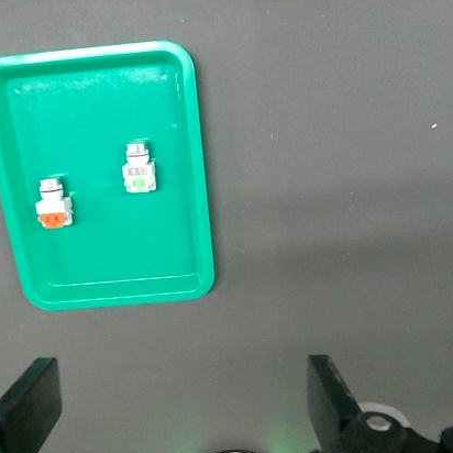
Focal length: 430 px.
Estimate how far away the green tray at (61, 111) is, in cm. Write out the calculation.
True size ≈ 33.0 cm
Opposite edges: (81, 49), (107, 305)
Apparent size = √((107 - 81)² + (305 - 49)²) = 257 px
Distance from the camera = focal length · true size / apparent size = 430 · 33.0 / 257 = 55.2 cm
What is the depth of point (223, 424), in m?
0.68
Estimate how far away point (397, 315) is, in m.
0.62
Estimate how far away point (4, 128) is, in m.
0.53
